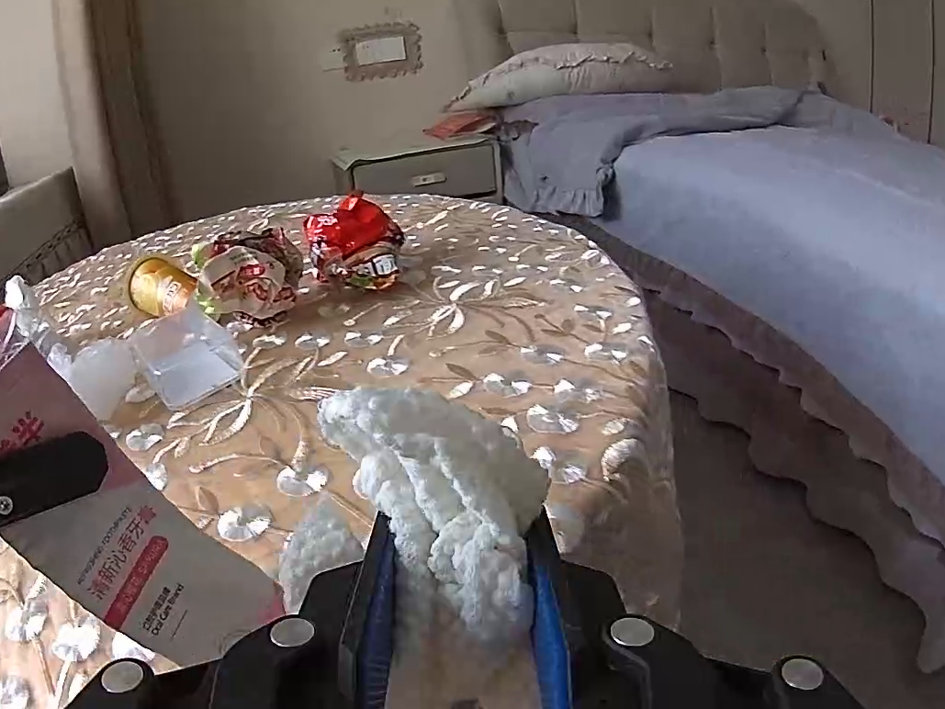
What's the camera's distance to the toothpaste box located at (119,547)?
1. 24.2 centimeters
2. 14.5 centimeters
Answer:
2
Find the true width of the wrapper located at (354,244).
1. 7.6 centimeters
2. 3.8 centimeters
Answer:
1
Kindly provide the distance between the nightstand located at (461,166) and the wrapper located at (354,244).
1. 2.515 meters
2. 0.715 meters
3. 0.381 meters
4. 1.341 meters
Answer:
4
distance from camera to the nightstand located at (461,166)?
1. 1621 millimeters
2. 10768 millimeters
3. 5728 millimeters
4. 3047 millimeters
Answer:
1
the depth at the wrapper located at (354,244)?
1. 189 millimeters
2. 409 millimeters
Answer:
2
